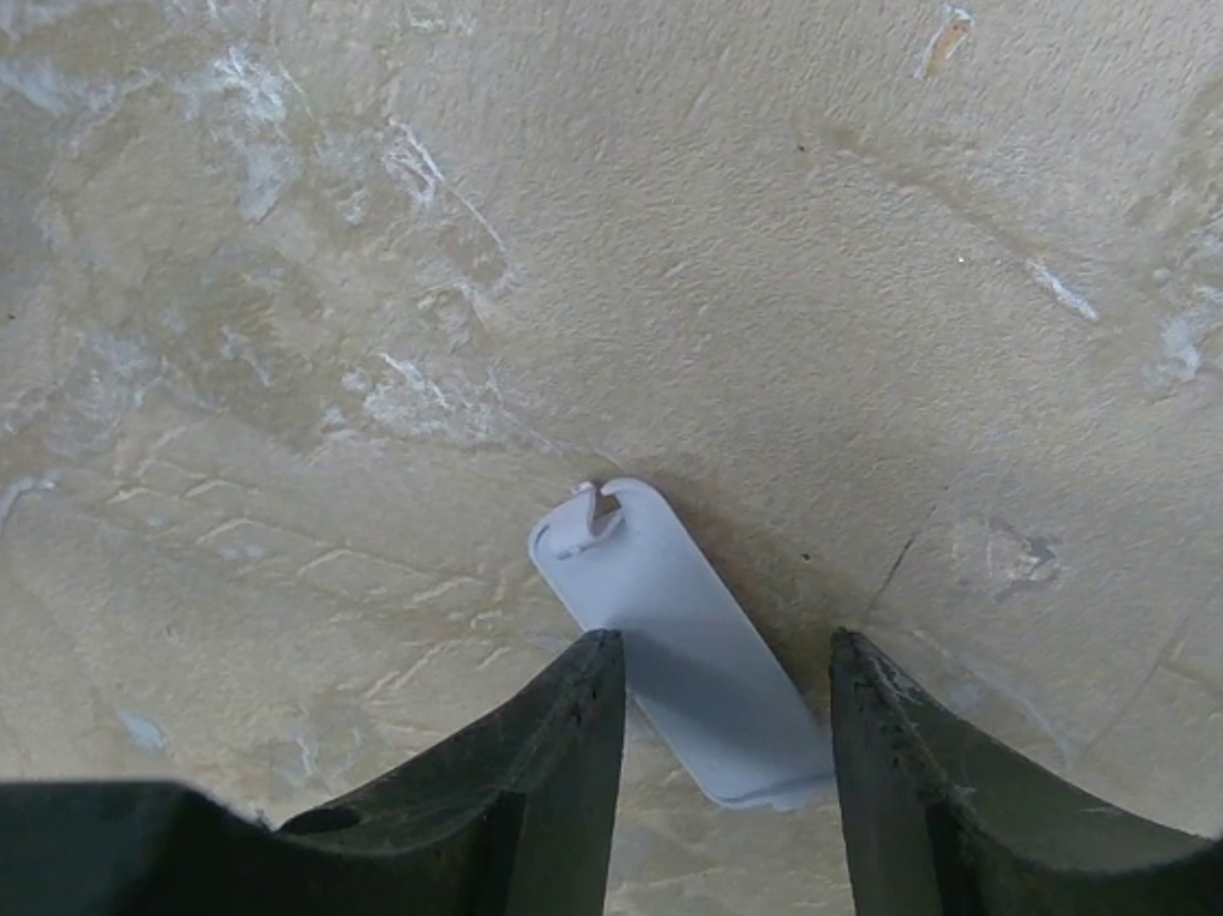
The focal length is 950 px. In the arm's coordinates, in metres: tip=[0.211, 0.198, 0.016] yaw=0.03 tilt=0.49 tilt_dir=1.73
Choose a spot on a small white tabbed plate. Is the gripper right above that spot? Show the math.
Small white tabbed plate: pixel (622, 563)
Spot straight below the gripper: (727, 654)
Offset right in the picture: about -0.017 m
Offset up in the picture: about 0.015 m
Picture right, in the arm's axes = (cos(yaw), sin(yaw)) = (cos(0.03), sin(0.03)) = (1.000, 0.030)
Picture up, in the arm's axes = (-sin(yaw), cos(yaw)) = (-0.030, 1.000)
Move = offset right * picture right + offset up * picture up = -0.017 * (1.000, 0.030) + 0.015 * (-0.030, 1.000) = (-0.017, 0.014) m
New position = tip + move = (0.211, 0.198) + (-0.017, 0.014) = (0.194, 0.212) m
Distance to move = sqrt((-0.017)^2 + 0.014^2) = 0.022 m
Lined up (within 0.02 m)? 0.022 >= 0.02, so no
